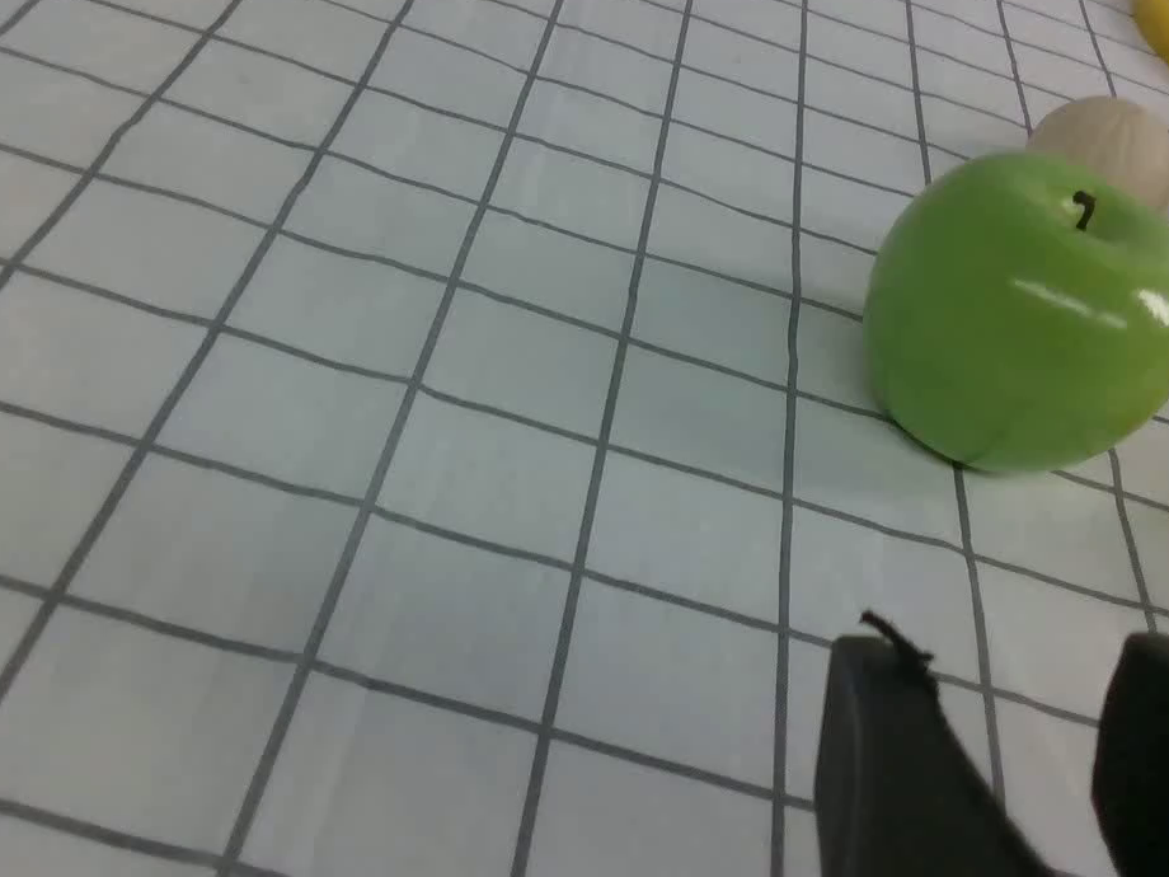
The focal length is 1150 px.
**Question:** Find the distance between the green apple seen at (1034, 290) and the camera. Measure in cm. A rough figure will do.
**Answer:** Roughly 27 cm.

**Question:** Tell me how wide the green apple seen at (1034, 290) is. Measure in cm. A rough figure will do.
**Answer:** 8 cm wide.

